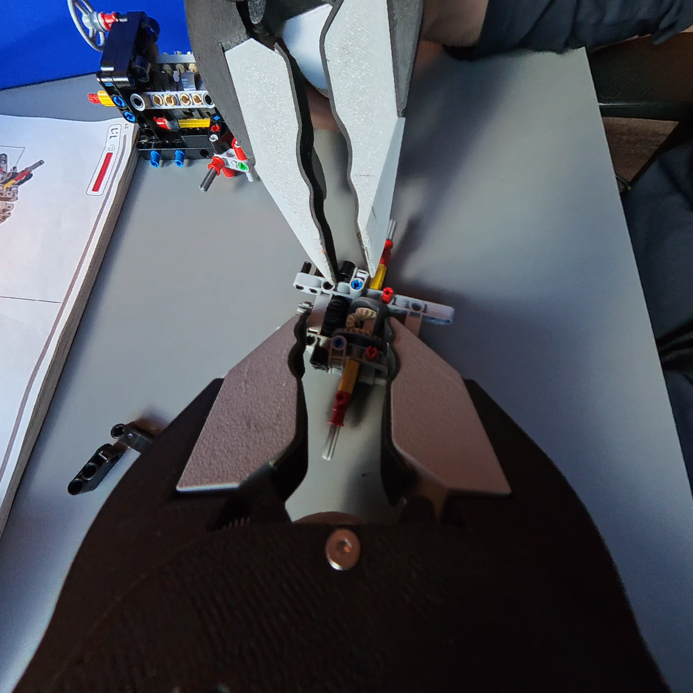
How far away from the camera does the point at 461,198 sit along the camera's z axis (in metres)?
0.195

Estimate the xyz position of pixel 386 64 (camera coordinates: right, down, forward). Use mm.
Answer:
(15, -106, 109)

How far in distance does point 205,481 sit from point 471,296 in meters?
0.165

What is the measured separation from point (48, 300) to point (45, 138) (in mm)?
123

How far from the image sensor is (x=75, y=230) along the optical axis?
0.174 m

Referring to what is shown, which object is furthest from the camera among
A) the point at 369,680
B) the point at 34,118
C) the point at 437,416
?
the point at 34,118

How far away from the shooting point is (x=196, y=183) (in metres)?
0.192

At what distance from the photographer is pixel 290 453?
7.0 cm

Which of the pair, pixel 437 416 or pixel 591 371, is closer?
pixel 437 416

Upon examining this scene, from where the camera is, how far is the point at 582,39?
0.227m

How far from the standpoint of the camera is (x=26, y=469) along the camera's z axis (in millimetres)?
141

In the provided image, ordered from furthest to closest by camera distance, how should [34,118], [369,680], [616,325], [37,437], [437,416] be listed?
1. [34,118]
2. [616,325]
3. [37,437]
4. [437,416]
5. [369,680]

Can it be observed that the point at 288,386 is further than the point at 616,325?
No

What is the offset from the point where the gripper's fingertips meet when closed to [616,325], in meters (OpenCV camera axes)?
(0.161, 0.002, 0.021)

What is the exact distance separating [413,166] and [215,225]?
139mm

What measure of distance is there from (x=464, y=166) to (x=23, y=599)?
0.334 meters

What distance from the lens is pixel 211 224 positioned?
184 mm

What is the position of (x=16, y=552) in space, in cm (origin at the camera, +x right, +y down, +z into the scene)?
(-14.9, 9.3, 13.2)

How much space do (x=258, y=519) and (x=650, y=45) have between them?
1.602ft

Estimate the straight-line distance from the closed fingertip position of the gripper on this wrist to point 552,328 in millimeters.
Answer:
123

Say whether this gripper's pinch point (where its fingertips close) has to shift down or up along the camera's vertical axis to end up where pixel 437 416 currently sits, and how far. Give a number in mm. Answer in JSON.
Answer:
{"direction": "down", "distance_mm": 34}

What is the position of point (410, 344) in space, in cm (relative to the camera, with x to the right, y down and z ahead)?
(2.4, -0.1, 11.0)

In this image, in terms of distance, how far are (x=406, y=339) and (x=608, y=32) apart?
0.316 metres

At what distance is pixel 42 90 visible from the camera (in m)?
0.211

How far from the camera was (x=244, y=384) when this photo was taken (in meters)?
0.091

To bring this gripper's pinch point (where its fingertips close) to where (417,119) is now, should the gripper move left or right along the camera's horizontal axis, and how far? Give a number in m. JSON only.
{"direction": "right", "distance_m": 0.052}

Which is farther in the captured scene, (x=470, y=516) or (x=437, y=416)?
(x=437, y=416)
